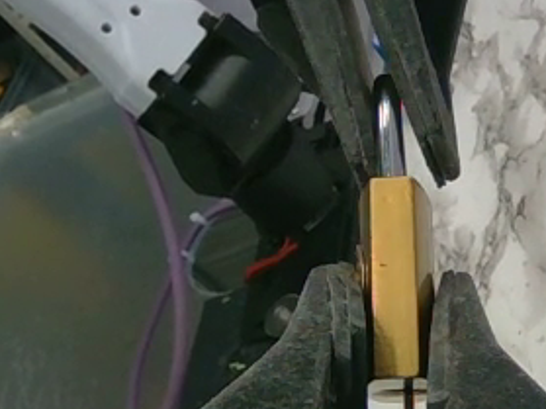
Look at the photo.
camera-to-point (30, 231) distance: 32 inches
viewer distance to point (124, 361): 24 inches
point (482, 75) depth value: 23 inches
more distant of point (278, 30) / point (337, 71): point (278, 30)
